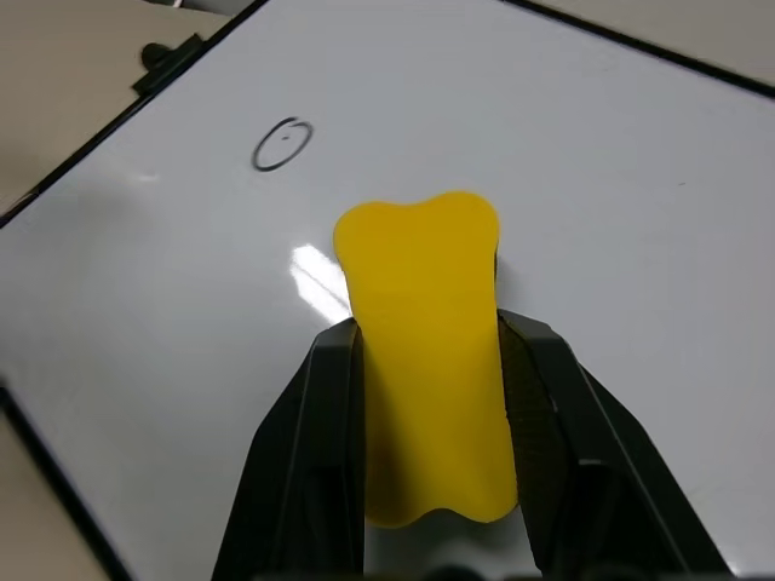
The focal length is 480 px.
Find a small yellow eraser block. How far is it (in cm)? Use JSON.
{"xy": [418, 260], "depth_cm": 10.1}
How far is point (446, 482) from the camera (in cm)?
8.7
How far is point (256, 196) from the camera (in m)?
0.144
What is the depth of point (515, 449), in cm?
8.4
